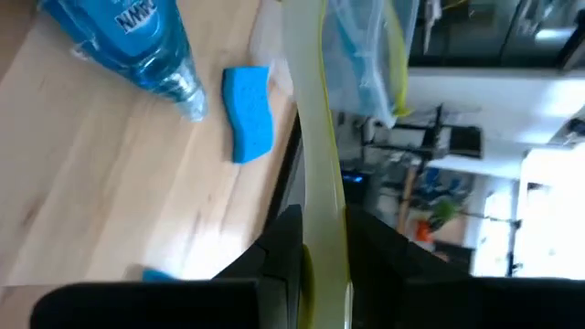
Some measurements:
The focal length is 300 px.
- Using depth, how far is the bottle at 126,32 from the blue sponge at 244,87?
- ~5.9 in
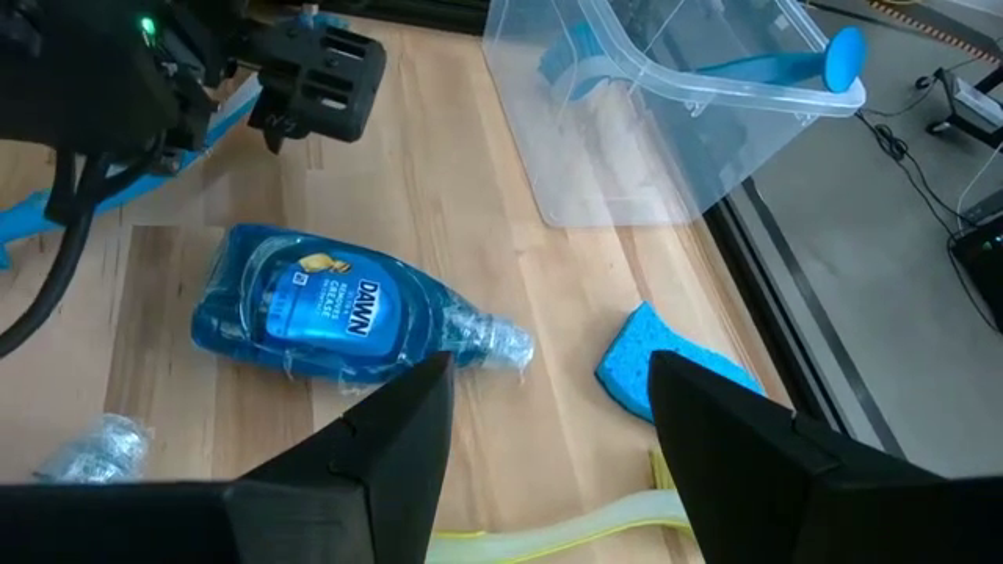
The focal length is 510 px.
- Using depth, how far is the soap bottle at 315,307 from the blue sponge at 646,337?
- ~8.0 in
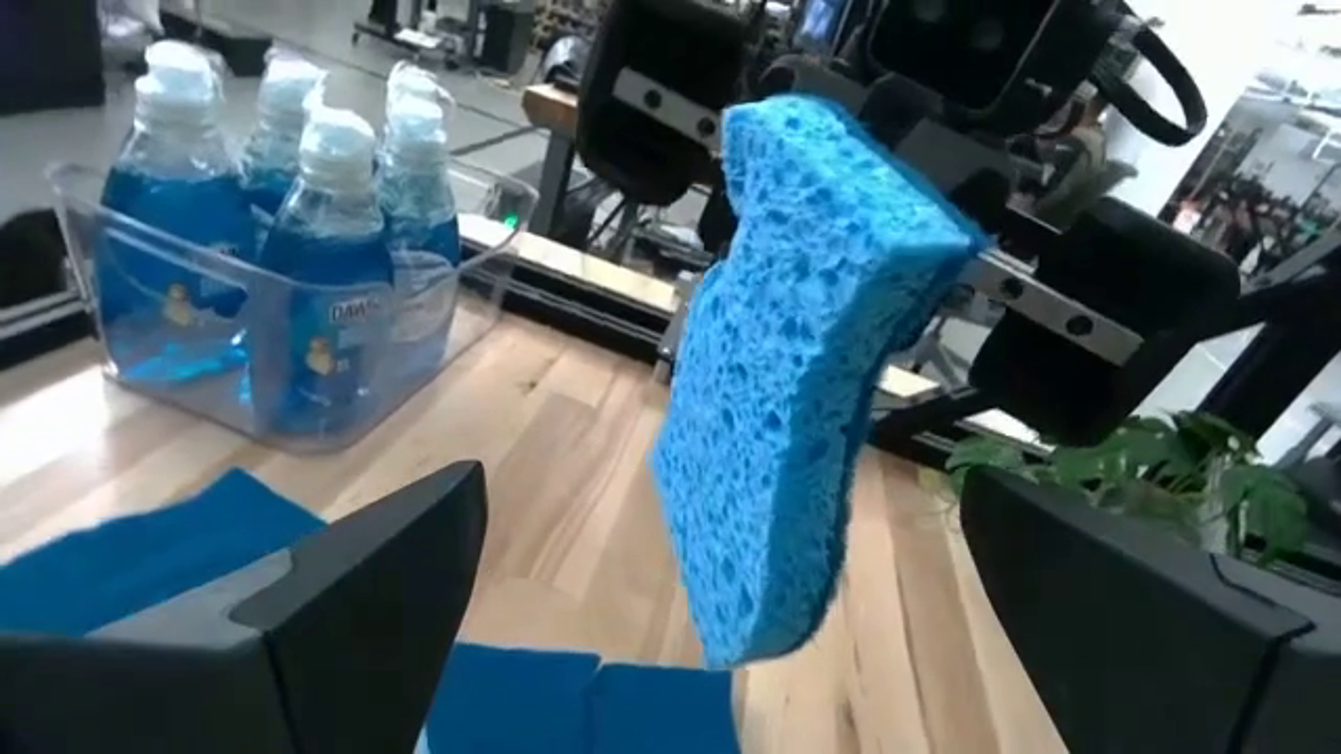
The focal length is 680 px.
- Using depth, how far is the bottle at 319,344 from the sponge at 853,244?
- ~12.5 in
